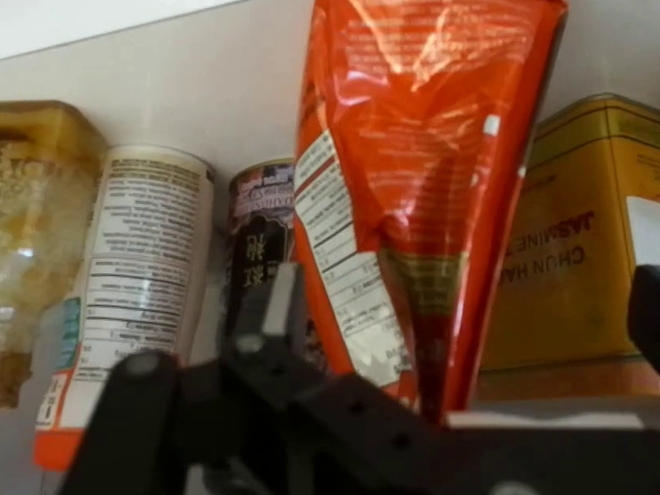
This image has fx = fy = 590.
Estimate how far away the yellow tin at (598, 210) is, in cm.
21.6
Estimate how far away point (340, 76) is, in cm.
15.9
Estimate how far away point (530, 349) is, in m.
0.220
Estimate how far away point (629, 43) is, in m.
0.193
